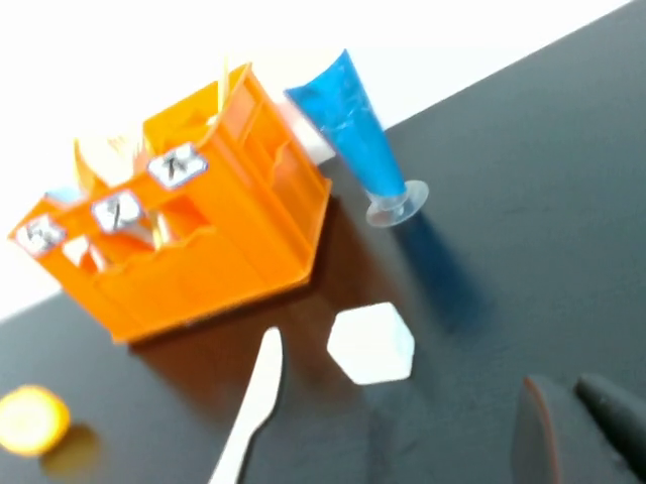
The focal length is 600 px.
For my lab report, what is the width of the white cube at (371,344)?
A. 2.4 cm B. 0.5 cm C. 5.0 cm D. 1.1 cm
C. 5.0 cm
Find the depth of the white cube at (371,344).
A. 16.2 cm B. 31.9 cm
B. 31.9 cm
